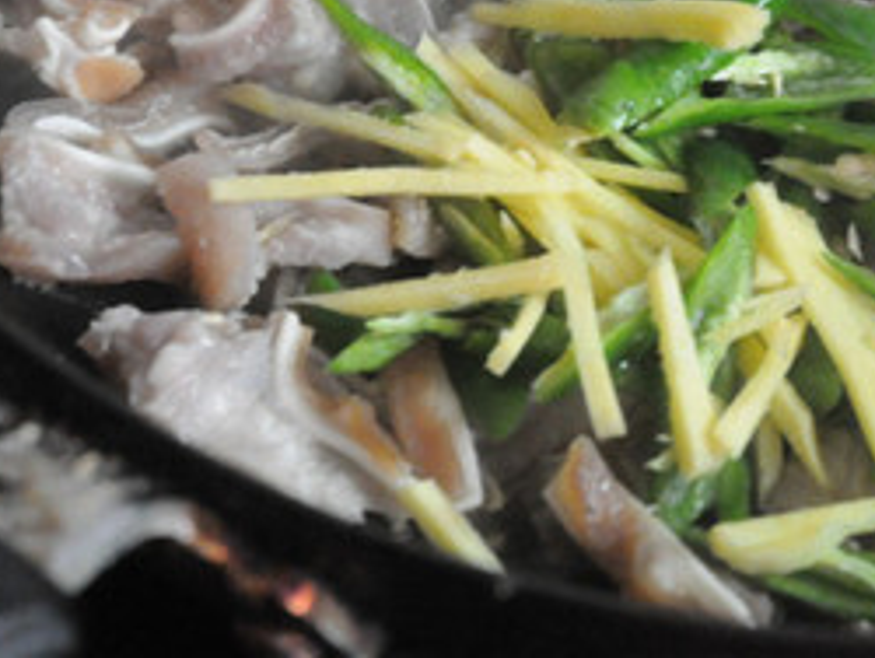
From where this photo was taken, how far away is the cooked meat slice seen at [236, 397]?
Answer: 49.4 centimeters
